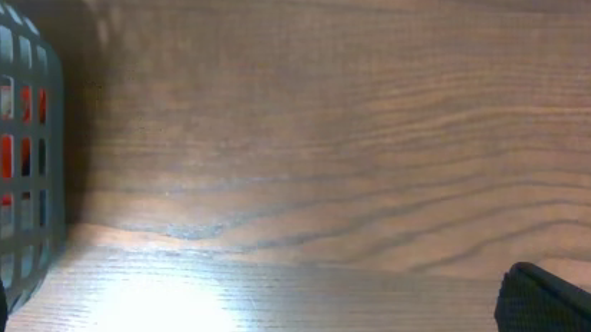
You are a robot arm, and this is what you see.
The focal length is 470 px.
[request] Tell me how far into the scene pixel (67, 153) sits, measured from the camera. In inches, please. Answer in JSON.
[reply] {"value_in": 14.3}
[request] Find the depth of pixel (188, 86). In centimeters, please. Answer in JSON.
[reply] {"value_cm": 35.7}
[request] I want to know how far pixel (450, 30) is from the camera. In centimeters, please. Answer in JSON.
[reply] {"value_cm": 34.5}
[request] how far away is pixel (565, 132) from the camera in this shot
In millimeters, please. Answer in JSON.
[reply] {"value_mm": 343}
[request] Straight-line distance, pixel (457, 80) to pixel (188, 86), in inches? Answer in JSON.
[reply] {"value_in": 7.9}
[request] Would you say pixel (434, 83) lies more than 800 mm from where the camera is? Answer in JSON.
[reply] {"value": false}
